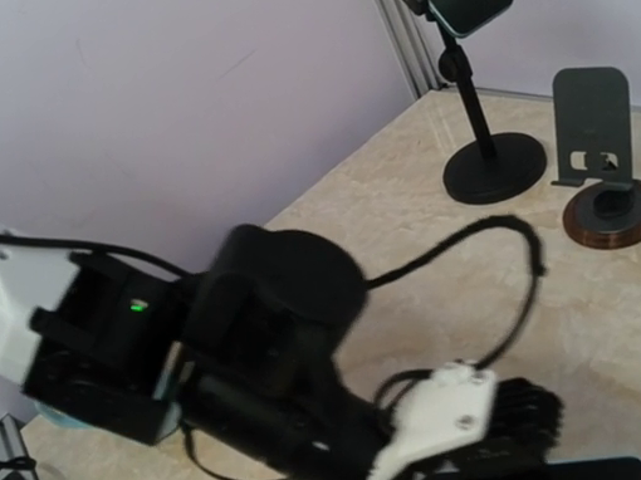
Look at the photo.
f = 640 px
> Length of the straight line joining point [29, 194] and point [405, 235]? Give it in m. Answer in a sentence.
A string stretched from point [29, 194] to point [405, 235] would measure 0.414 meters.
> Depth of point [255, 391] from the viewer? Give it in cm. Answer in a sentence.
Point [255, 391] appears at a camera distance of 31.3 centimeters.
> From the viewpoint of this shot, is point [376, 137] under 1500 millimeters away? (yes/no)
yes
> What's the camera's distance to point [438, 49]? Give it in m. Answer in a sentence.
In this image, the depth of point [438, 49] is roughly 0.894 meters.
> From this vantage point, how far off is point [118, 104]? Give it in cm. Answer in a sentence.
The range from the camera to point [118, 104] is 71.0 centimeters.
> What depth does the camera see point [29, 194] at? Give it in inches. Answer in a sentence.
From where the picture was taken, point [29, 194] is about 26.6 inches away.
